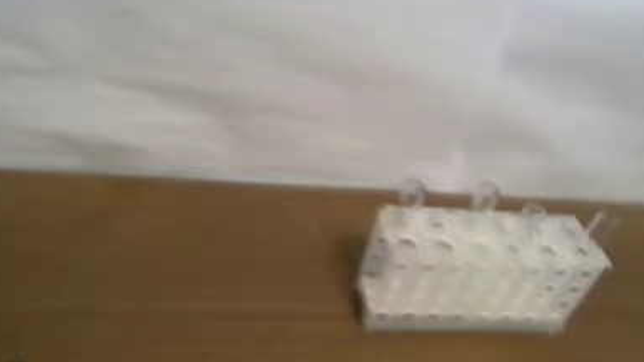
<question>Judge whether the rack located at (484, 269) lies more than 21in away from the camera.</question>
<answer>no</answer>
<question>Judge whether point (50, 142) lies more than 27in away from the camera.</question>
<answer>no</answer>
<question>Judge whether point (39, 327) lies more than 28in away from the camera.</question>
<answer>no</answer>
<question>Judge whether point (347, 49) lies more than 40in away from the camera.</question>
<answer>no</answer>
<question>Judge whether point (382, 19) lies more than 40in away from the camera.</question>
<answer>no</answer>
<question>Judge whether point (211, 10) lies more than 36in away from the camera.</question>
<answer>no</answer>
